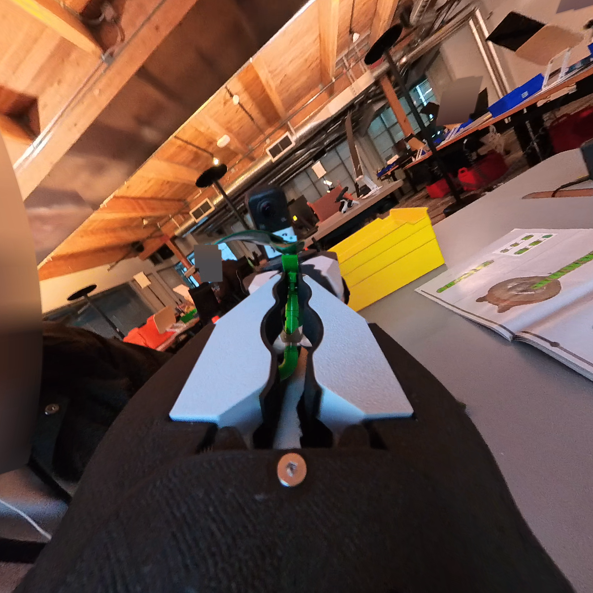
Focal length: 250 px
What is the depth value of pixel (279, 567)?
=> 39 millimeters
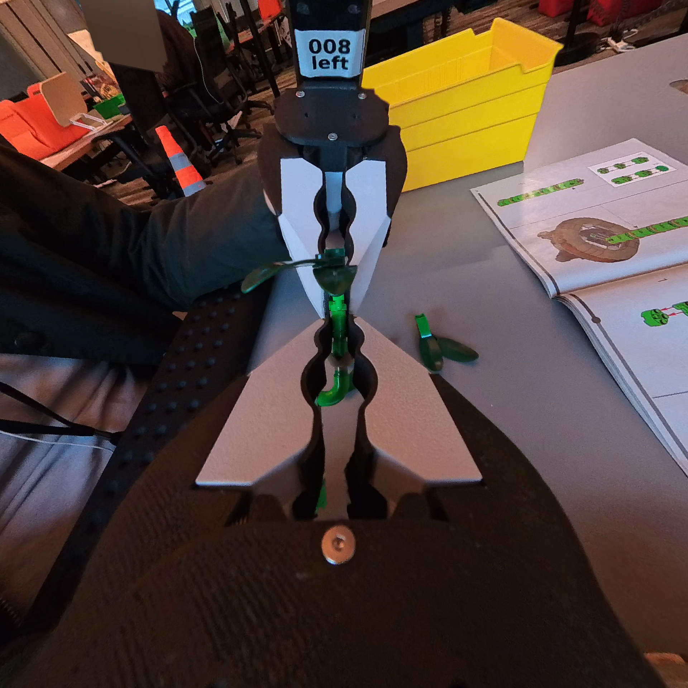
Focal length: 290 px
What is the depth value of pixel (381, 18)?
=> 1158 millimeters
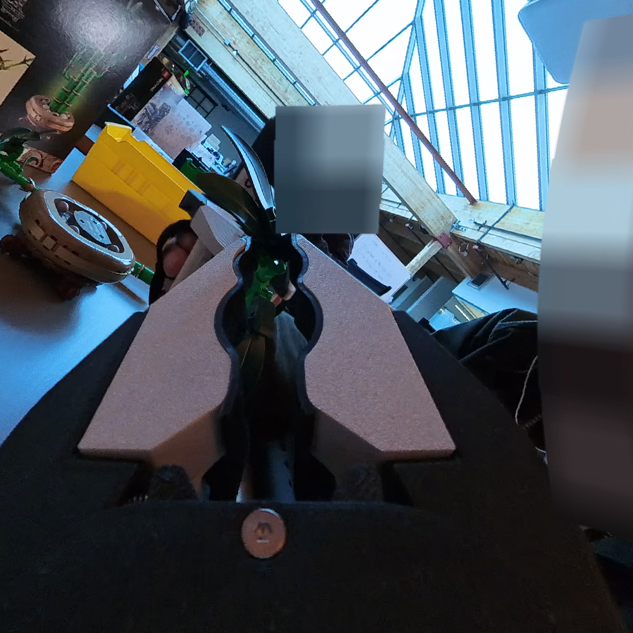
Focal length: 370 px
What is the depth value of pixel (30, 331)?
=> 239 millimeters
